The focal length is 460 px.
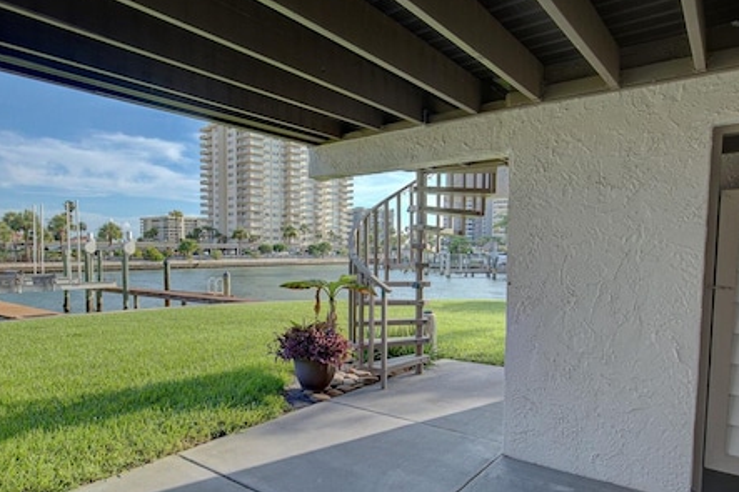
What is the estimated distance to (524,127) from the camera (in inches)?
123

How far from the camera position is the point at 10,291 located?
14.1 m

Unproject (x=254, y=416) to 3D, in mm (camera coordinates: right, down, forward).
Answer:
(-928, 1366, 3547)

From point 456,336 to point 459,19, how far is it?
5.77 m

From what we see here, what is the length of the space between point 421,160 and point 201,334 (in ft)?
16.5

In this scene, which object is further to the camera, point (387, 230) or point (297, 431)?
point (387, 230)

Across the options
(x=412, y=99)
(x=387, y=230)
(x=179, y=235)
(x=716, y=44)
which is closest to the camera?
(x=716, y=44)

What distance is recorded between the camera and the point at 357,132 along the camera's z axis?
13.0 feet

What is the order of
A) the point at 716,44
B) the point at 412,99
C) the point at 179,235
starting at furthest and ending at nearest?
the point at 179,235, the point at 412,99, the point at 716,44

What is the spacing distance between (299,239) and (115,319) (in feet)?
141

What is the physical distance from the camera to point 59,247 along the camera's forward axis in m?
17.8

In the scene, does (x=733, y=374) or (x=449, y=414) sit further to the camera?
(x=449, y=414)

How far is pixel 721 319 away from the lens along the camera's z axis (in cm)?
272

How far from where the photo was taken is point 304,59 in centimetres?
252

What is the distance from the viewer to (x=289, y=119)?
3537mm

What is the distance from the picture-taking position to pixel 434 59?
2.77m

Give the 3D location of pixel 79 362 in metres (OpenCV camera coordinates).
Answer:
(-3.39, 1.37, 5.04)

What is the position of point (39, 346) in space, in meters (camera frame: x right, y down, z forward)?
(-4.61, 1.40, 5.99)

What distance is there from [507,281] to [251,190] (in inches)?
1900

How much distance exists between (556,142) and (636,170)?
0.47 meters

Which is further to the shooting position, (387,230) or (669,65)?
(387,230)

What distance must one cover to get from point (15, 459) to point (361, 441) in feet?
7.16

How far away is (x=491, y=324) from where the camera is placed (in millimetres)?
8671
